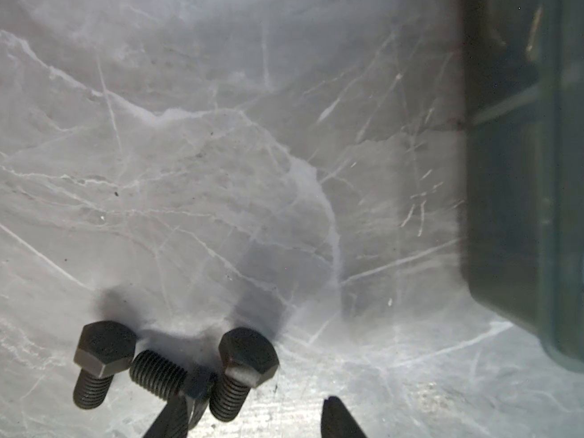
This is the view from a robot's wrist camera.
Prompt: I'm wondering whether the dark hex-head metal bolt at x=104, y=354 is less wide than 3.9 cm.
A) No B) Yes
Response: B)

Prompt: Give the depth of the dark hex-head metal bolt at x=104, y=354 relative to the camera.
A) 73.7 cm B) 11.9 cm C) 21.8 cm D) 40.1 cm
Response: B)

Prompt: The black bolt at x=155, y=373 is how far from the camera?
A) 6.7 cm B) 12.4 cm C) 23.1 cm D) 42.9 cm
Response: B)

